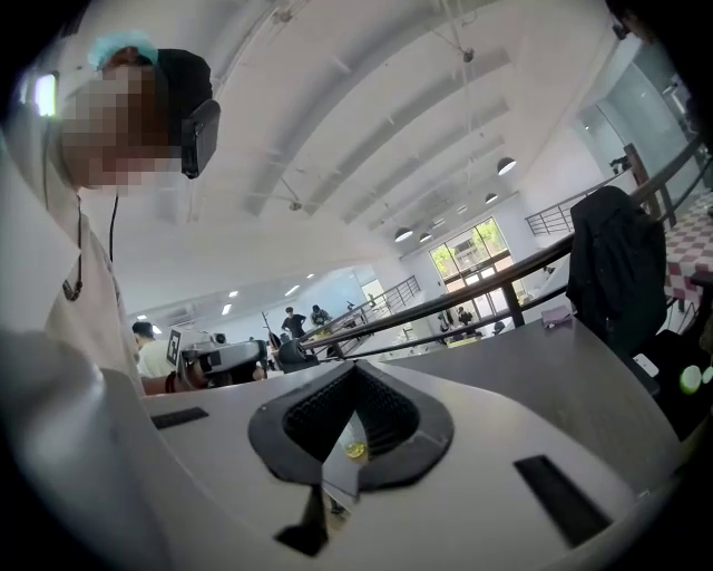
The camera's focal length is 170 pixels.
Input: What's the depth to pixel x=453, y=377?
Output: ~49.9 centimetres
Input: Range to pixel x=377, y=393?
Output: ~9.0 centimetres
